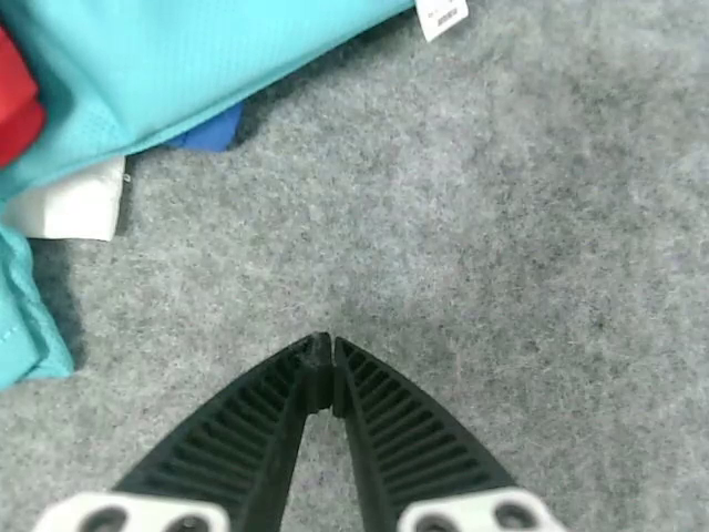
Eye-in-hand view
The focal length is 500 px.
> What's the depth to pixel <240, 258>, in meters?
0.14 meters.
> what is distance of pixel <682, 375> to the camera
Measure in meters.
0.14 meters.
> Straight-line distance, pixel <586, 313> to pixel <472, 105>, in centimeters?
7 centimeters.
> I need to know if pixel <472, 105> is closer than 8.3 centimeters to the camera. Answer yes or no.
No.
